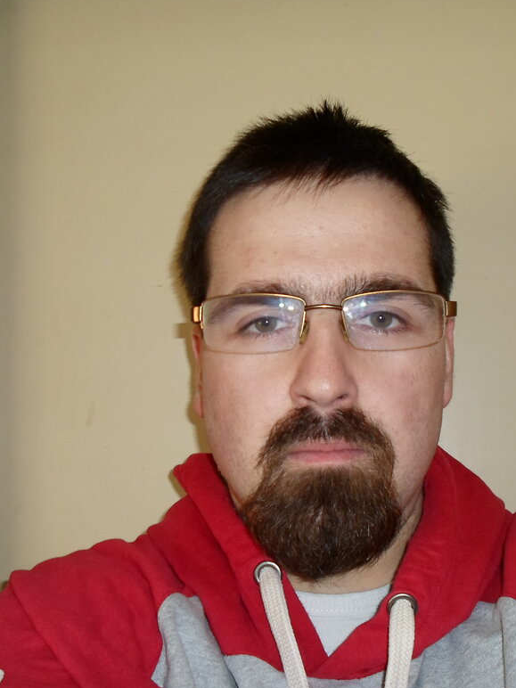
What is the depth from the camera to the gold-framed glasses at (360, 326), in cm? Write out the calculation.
Edge pixels: (193, 321), (456, 316)
Actual size across the view ≈ 15.8 cm
Size in the image = sqrt((456 - 193)^2 + (321 - 316)^2) = 263 px
Focal length ≈ 770 px
Depth = focal length * actual size / size in the image = 770 * 15.8 / 263 = 46.3 cm
